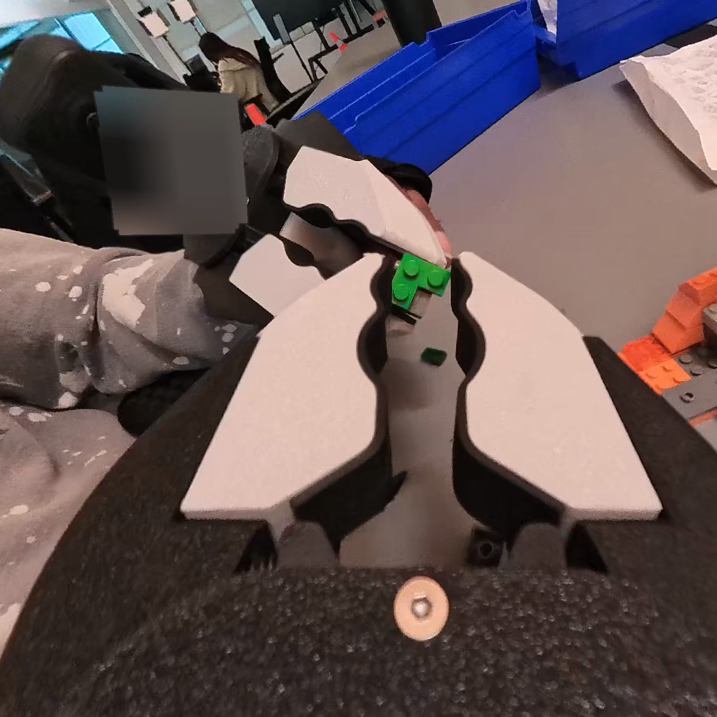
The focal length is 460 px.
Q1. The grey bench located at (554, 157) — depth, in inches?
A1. 15.1

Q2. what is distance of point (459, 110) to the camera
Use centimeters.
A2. 47.6

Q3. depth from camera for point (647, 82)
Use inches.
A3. 13.5

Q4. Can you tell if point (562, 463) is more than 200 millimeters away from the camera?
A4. No

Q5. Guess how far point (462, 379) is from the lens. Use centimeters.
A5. 26.6

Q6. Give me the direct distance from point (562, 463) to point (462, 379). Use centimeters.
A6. 19.9

